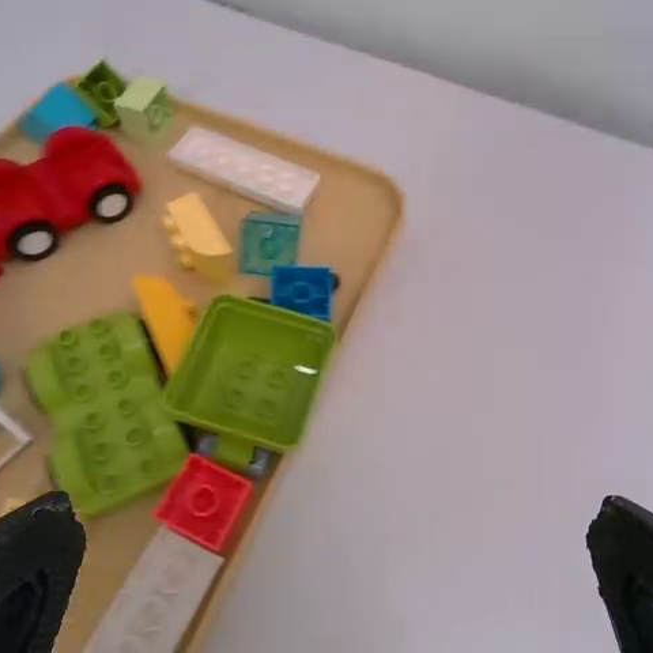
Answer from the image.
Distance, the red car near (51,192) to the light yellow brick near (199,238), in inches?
Best guess: 4.1in.

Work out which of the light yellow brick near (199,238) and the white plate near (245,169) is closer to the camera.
Looks like the light yellow brick.

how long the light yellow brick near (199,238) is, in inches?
Best guess, 2.2in.

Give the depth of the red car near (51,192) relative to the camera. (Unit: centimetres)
Somewhere near 31.5cm.

